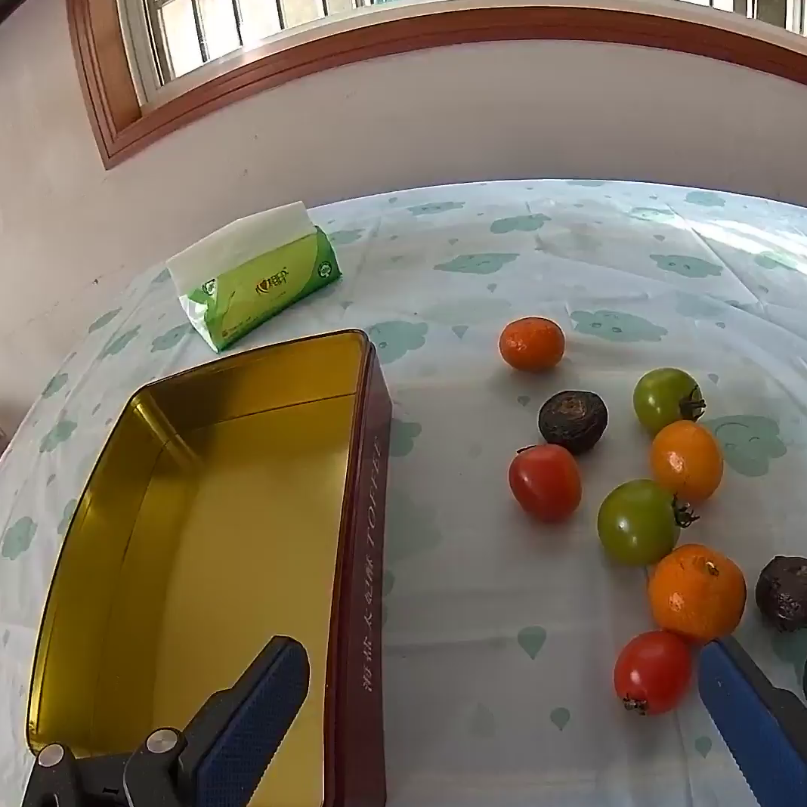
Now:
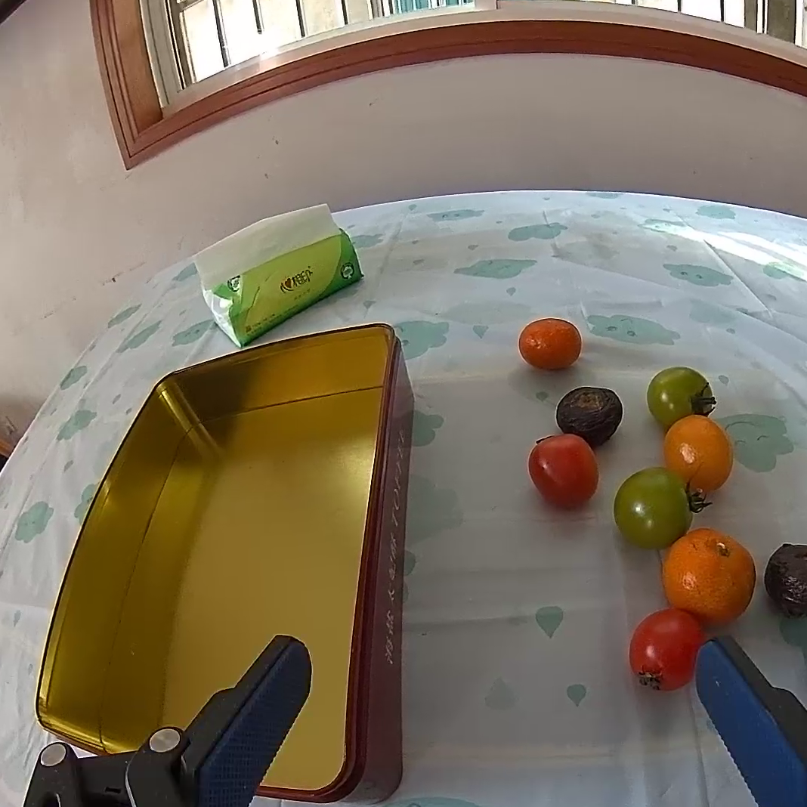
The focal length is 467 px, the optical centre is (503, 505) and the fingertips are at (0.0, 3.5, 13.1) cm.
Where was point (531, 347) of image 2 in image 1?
[512, 349]
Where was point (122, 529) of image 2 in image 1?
[104, 545]
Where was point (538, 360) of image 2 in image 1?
[519, 362]
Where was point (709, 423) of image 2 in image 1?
[697, 429]
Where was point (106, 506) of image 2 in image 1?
[88, 521]
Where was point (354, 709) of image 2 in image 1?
[333, 740]
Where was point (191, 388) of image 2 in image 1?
[166, 400]
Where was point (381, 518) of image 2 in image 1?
[355, 536]
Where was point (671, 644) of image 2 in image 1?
[657, 667]
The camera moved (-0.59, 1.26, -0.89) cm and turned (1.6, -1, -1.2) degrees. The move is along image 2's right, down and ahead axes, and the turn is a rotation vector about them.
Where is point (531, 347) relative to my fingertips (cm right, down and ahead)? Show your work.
In image 1: (512, 349)
Lens distortion: small
With the camera's turn undone = (512, 349) rotated by (-1.6, 1, 1.2) degrees = (523, 364)
Shift in y = 364 - 347 = 17 px
Pixels from centre = 364 - 505 = -141 px
Depth = (focal length * move down - pixels from centre * move ahead) / shift = (467 * 1.26 - (-141) * (-0.89)) / 17 = (588.42 - 125.49) / 17 = 462.93 / 17 = 27.2 cm
Right of the camera: about 1.7 cm
Down from the camera: about -9.6 cm
From the fingertips = (right, down, depth) - fingertips = (1.7, -9.6, 27.2) - (0.0, 3.5, 13.1) = (1.7, -13.1, 14.1) cm
Between the fingers? no
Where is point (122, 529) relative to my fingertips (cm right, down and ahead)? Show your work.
In image 1: (104, 545)
Lens distortion: too large to triangulate
Estimated depth: about 20.6 cm
Right of the camera: about -22.3 cm
Down from the camera: about 1.4 cm
From the fingertips = (right, down, depth) - fingertips = (-22.3, 1.4, 20.6) - (0.0, 3.5, 13.1) = (-22.3, -2.1, 7.5) cm
Between the fingers? no
